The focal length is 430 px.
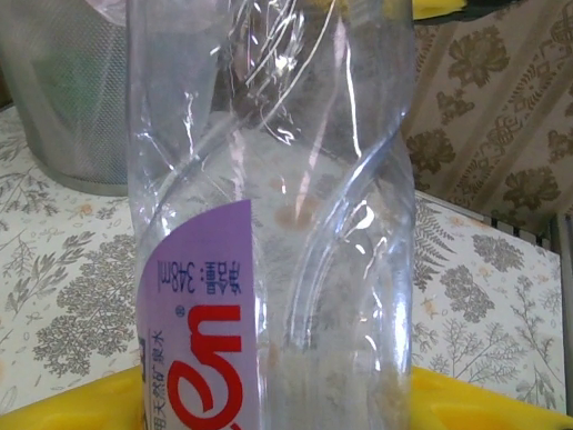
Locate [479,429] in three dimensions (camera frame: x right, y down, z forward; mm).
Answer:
(32, 36, 72)

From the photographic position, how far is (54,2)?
1.023ft

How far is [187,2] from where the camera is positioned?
2.86 inches

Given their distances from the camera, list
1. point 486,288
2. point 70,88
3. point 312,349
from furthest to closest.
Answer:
point 486,288, point 70,88, point 312,349

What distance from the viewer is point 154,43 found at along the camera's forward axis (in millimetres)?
73

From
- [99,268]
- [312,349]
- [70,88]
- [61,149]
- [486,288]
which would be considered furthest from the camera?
[486,288]

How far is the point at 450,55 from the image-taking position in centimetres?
53.3

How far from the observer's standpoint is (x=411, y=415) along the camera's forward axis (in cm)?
7.2

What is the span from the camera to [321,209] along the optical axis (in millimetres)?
68

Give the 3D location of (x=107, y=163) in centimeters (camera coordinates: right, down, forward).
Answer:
(-18.5, -5.3, 43.6)

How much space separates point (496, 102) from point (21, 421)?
593 mm

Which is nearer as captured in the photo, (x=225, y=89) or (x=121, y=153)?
(x=225, y=89)

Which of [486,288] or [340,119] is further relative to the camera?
[486,288]

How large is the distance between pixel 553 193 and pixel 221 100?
634mm

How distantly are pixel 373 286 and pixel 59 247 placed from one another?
41.1 cm

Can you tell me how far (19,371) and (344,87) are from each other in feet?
1.162

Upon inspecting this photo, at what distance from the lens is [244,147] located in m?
0.068

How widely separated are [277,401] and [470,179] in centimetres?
62.3

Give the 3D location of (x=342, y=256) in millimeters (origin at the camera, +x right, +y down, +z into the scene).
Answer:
(9, 6, 68)

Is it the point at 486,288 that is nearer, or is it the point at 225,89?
the point at 225,89

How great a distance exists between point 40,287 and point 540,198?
614mm

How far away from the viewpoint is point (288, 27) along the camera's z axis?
0.074 metres

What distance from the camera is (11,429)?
64mm
